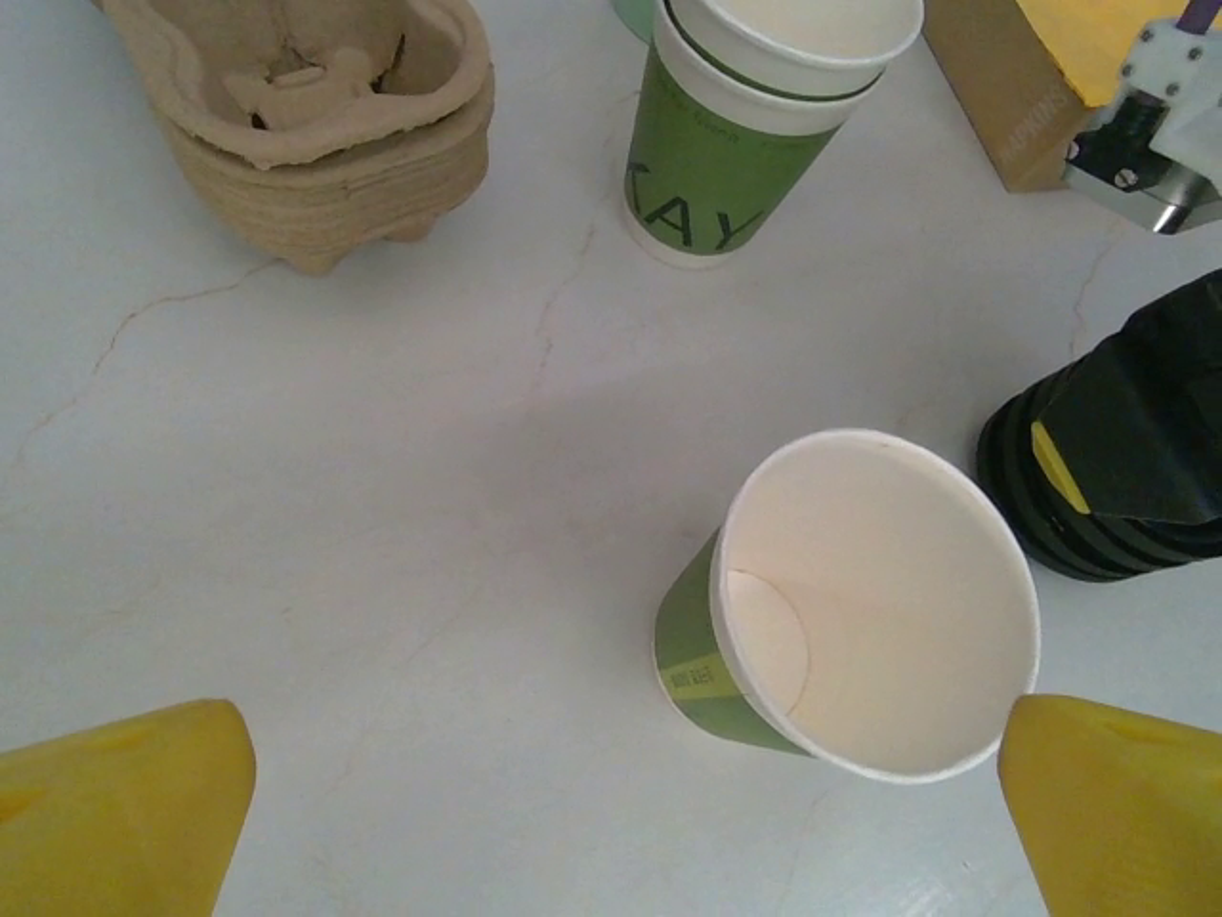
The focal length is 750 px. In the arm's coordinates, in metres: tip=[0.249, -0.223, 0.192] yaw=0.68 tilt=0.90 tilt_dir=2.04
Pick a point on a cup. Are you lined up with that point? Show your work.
Cup: pixel (850, 625)
Going straight down, the gripper lands at: (492, 774)
Error right in the picture ≈ 0.117 m
Error up in the picture ≈ 0.047 m
Picture right, in the arm's axes = (cos(yaw), sin(yaw)) = (cos(0.68), sin(0.68)) = (0.778, 0.629)
Picture up, in the arm's axes = (-sin(yaw), cos(yaw)) = (-0.629, 0.778)
Move = error right · picture right + error up · picture up = 0.117 · (0.778, 0.629) + 0.047 · (-0.629, 0.778) = (0.061, 0.110) m
Target = tip + move = (0.249, -0.223) + (0.061, 0.110) = (0.310, -0.113) m
Distance to move = √(0.061² + 0.110²) = 0.126 m
Lined up (within 0.02 m)? 0.126 ≥ 0.02, so no
